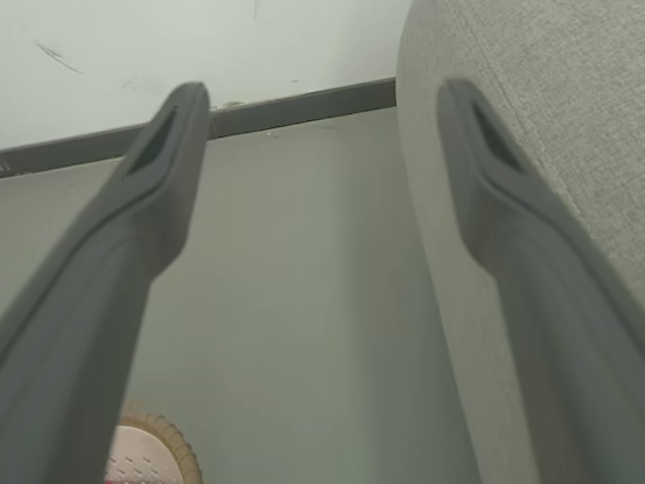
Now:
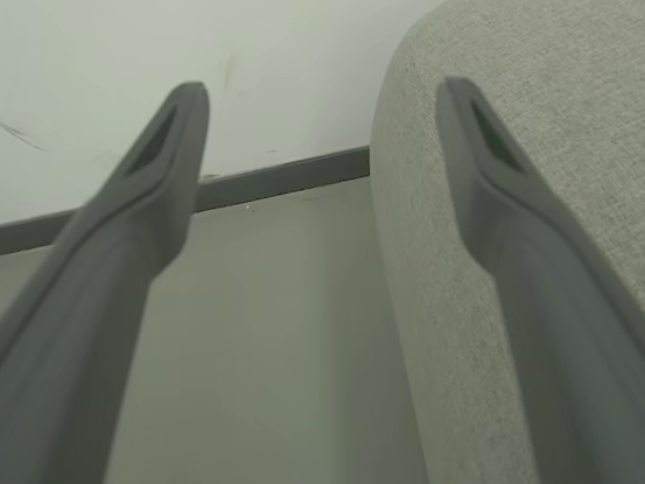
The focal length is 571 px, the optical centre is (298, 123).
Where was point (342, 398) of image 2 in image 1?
[358, 298]
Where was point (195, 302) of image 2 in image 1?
[222, 216]
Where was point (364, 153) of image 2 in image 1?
[390, 85]
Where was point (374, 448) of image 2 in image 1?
[388, 340]
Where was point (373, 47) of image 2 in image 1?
out of view
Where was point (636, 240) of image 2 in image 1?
[637, 96]
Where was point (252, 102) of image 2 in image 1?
[279, 31]
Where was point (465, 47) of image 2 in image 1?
out of view
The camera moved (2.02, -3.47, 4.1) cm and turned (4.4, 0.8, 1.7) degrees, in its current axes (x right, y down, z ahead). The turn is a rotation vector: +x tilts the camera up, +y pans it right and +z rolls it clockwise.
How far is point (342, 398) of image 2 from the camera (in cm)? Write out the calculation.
In image 1: (358, 298)
Lens distortion: small
Corrected for the turn = (358, 298) rotated by (-4.4, -0.8, -1.7) degrees = (357, 345)
Shift in y = 345 − 398 = -53 px
Pixels from centre = 345 − 123 = 222 px
Depth = (focal length × move down − pixels from centre × move ahead) ÷ shift = (571 × (-3.47) − 222 × 4.1) ÷ (-53) = (-1981.37 − 910.2) ÷ (-53) = -2891.57 ÷ (-53) = 54.6 cm
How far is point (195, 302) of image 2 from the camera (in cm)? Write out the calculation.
In image 1: (222, 216)
Lens distortion: small
Corrected for the turn = (222, 216) rotated by (-4.4, -0.8, -1.7) degrees = (216, 264)
Shift in y = 264 − 302 = -38 px
Pixels from centre = 264 − 123 = 141 px
Depth = (focal length × move down − pixels from centre × move ahead) ÷ shift = (571 × (-3.47) − 141 × 4.1) ÷ (-38) = (-1981.37 − 578.1) ÷ (-38) = -2559.47 ÷ (-38) = 67.4 cm
